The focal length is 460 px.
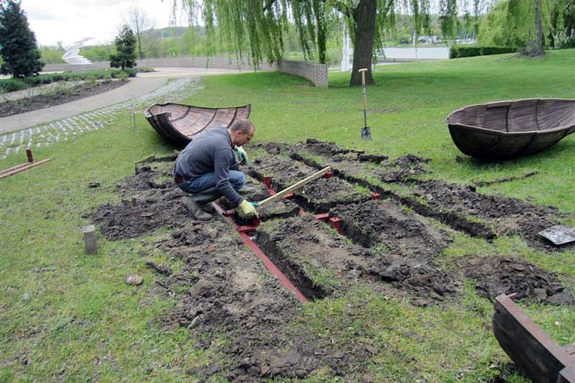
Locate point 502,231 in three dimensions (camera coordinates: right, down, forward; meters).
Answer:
(2.05, 0.38, 4.37)

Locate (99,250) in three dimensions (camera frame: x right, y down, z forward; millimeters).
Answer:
(-1856, 578, 4520)

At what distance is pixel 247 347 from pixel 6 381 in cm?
147

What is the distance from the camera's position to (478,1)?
44.5 ft

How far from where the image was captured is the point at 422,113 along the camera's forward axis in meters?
10.7

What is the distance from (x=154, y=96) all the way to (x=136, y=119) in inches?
196

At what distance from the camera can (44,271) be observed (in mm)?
4121

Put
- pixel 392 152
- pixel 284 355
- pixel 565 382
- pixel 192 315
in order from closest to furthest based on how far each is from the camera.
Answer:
pixel 565 382
pixel 284 355
pixel 192 315
pixel 392 152

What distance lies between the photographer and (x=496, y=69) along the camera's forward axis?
20.0m

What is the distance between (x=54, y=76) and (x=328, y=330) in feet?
92.5

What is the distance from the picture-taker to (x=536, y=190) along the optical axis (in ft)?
17.5

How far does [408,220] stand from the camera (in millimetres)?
4668

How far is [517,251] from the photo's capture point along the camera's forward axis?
3979mm

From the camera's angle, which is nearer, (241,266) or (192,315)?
(192,315)

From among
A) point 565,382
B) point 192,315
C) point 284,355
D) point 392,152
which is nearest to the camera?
point 565,382

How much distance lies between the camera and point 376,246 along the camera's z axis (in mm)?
4438

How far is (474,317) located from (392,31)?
47.3 ft

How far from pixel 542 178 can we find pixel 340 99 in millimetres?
8505

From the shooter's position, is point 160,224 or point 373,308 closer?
point 373,308

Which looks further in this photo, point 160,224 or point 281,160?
point 281,160

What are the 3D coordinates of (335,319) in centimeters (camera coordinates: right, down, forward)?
(33, 88, 314)

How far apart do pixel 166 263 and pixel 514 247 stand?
3.12 m

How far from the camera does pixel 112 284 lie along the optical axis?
12.6 ft
